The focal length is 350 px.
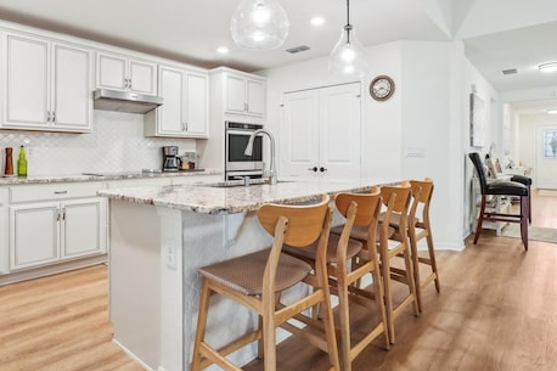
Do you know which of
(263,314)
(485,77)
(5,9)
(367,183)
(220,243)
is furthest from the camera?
(485,77)

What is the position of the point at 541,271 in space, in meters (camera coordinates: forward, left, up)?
(3.31, -2.39, -0.77)

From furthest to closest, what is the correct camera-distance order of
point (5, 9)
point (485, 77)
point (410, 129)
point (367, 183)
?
point (485, 77)
point (410, 129)
point (5, 9)
point (367, 183)

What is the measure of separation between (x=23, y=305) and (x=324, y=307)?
2292 millimetres

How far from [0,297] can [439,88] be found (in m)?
4.55

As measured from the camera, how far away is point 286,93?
4.90 metres

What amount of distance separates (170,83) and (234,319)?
3.33 meters

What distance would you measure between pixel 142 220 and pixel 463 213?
398 centimetres

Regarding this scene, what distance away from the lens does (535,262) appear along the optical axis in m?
3.61

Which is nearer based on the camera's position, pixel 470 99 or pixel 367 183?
pixel 367 183

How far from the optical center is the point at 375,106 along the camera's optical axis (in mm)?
4088

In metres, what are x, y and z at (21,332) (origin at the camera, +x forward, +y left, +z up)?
(2.16, 1.56, -0.88)

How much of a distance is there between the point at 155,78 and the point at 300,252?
3.21m

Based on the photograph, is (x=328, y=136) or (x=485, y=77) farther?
(x=485, y=77)

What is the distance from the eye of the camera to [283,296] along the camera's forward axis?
2.09 metres

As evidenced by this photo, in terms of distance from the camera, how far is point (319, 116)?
4.57 m

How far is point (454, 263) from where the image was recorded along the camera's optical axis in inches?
140

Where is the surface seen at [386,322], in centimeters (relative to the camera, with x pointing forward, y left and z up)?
(201, -59, -75)

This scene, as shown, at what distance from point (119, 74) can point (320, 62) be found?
8.00 feet

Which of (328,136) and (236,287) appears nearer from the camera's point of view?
(236,287)

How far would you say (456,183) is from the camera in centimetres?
404

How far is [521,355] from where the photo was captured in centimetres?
195

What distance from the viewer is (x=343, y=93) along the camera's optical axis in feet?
14.2
